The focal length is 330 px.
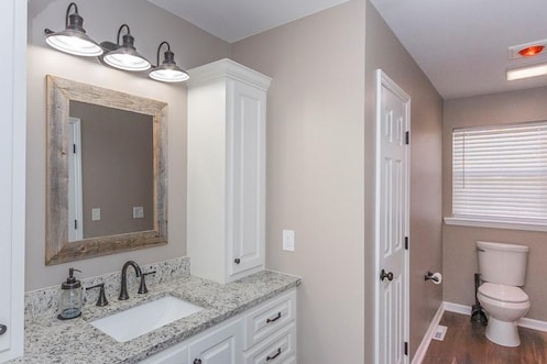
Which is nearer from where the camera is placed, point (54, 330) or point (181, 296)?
point (54, 330)

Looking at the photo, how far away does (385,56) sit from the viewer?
83.3 inches

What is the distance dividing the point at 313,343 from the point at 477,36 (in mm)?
2281

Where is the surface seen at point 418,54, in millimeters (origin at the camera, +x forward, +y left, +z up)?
(2631, -1106, 985)

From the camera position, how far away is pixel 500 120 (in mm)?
3704

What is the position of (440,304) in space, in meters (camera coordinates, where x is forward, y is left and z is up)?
(3.85, -1.85, -1.37)

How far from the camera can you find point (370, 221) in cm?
188

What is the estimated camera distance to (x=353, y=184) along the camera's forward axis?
5.95 feet

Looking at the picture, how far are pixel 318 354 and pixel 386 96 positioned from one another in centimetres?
161

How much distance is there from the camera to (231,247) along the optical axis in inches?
73.4

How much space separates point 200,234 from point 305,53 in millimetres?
1267

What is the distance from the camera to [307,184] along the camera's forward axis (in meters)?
1.98

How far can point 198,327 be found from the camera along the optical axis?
1.31 meters

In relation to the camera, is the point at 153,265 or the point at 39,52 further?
the point at 153,265

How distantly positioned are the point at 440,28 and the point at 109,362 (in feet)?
8.35

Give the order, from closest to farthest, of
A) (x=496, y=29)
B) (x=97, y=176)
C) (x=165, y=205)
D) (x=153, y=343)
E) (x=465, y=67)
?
(x=153, y=343) → (x=97, y=176) → (x=165, y=205) → (x=496, y=29) → (x=465, y=67)

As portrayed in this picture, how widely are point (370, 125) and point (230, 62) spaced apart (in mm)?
862

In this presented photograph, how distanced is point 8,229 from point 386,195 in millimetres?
1919

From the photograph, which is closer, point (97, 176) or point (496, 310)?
point (97, 176)

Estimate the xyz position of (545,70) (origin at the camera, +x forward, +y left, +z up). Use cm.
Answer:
(301, -229, 95)

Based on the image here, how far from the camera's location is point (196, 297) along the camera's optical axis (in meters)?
1.63

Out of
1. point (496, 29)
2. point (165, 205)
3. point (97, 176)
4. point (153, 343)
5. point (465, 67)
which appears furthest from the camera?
point (465, 67)

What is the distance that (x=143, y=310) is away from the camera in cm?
158
